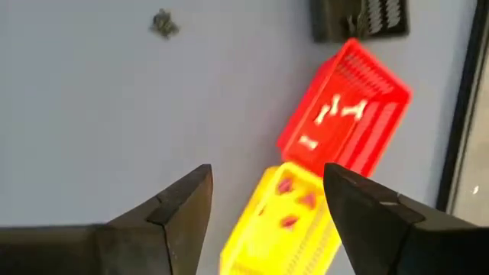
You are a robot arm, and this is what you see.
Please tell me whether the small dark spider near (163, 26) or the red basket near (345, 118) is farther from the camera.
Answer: the red basket
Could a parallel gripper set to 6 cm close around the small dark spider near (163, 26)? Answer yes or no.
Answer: yes
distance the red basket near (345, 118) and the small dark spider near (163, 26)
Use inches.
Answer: around 10.1 in
